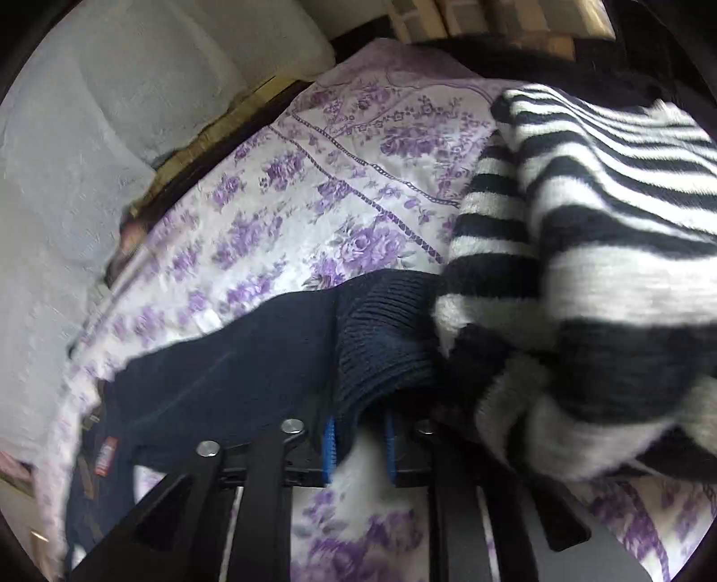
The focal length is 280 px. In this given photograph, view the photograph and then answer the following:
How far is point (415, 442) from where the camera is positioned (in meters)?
0.07

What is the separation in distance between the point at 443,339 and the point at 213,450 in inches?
2.91

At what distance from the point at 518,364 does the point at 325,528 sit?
0.307ft

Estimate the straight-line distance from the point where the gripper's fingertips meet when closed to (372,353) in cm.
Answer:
4.0

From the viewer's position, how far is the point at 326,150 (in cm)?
25.3

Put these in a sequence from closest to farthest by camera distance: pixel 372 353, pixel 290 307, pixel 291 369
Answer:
1. pixel 372 353
2. pixel 291 369
3. pixel 290 307

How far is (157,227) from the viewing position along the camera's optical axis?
0.28 meters

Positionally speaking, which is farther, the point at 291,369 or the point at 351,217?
the point at 351,217

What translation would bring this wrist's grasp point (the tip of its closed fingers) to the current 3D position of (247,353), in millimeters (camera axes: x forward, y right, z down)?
(21, -68, -8)

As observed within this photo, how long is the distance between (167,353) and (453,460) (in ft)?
0.76

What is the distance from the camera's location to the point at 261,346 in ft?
0.49

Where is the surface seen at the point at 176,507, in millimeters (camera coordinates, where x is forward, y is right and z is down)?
(44, -48, 53)

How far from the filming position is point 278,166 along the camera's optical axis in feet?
0.86

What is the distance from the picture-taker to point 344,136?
0.25m

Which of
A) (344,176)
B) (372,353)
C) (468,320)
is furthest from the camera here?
(344,176)

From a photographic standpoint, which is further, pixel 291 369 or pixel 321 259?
pixel 321 259

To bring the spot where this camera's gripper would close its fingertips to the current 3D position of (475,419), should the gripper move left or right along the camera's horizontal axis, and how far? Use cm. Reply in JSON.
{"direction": "right", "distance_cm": 2.4}

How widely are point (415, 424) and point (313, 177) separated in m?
0.24

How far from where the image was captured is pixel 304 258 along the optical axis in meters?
0.18

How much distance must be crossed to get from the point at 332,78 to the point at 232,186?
0.22 metres

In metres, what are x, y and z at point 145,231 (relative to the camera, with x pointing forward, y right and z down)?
(0.442, -0.460, -0.156)

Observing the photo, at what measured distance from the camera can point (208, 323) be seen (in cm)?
19.2

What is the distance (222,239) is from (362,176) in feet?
0.53

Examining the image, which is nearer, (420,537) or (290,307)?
(420,537)

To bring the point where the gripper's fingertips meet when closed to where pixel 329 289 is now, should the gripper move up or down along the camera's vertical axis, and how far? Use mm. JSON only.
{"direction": "up", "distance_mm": 45}

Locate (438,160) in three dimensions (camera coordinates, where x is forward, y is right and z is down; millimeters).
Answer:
(179, 58, -106)

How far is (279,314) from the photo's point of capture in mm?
157
